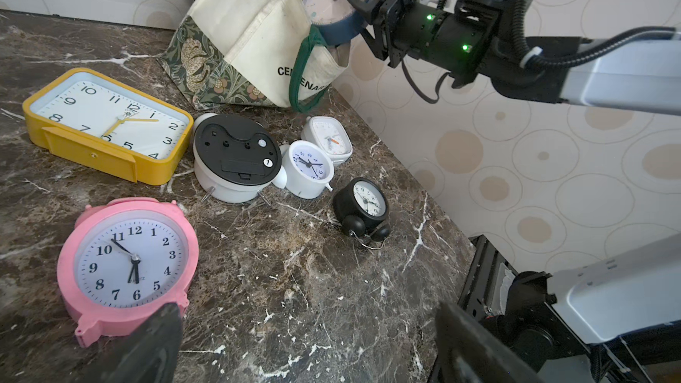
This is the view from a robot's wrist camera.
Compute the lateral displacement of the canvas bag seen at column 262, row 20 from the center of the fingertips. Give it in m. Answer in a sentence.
Taken left-right from the claw, the canvas bag seen at column 262, row 20 is located 0.068 metres left.
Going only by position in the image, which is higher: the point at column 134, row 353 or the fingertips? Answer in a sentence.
In the image, the fingertips appear higher than the point at column 134, row 353.
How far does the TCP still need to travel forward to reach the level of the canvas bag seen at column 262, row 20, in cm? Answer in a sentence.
The approach-axis offset between the TCP and the canvas bag seen at column 262, row 20 is 37.0 centimetres.
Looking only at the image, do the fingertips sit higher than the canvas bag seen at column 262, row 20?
No.
